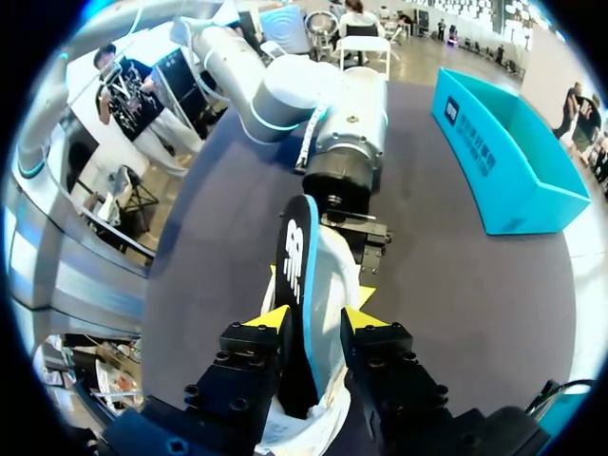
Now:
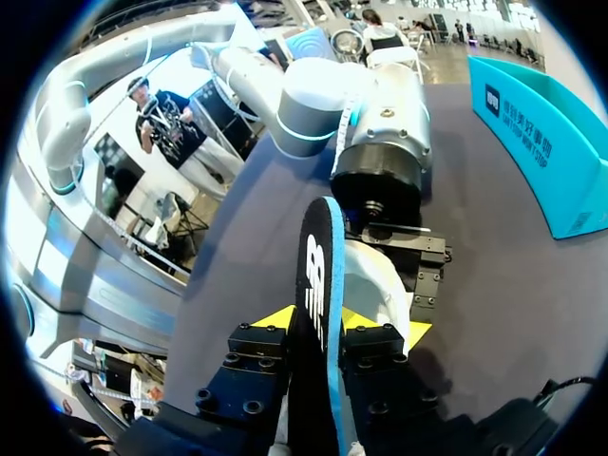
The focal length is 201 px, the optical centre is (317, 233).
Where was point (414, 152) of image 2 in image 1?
[369, 154]
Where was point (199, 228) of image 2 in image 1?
[148, 203]
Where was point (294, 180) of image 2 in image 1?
[257, 162]
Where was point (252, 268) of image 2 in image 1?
[218, 244]
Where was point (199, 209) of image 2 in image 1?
[149, 183]
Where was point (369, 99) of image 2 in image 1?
[338, 102]
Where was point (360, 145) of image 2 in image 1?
[329, 151]
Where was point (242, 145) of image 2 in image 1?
[197, 117]
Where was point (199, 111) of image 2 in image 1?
[160, 80]
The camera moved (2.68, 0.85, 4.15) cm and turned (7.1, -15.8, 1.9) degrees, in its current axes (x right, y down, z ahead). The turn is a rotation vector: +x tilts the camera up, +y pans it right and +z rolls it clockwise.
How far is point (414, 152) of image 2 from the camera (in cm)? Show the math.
In image 1: (369, 154)
Lens distortion: too large to triangulate
Estimated depth ~ 17.5 cm
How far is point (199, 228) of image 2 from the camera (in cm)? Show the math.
In image 1: (148, 203)
Lens distortion: too large to triangulate
Estimated depth ~ 197.4 cm
